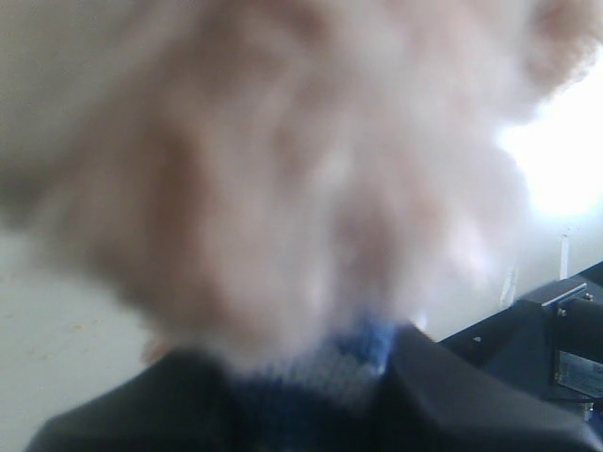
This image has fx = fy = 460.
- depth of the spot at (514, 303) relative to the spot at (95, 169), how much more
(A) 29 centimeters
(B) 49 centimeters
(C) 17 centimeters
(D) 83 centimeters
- A
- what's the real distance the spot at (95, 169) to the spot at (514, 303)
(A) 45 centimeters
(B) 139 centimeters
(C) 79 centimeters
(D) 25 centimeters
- A
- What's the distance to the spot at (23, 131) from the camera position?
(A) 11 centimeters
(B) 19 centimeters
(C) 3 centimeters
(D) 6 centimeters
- B
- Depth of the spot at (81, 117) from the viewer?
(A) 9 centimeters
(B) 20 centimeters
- B
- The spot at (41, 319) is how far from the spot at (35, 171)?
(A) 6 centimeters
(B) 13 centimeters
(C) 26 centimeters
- A
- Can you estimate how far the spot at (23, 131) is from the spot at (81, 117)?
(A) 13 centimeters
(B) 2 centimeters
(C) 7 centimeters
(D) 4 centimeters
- B
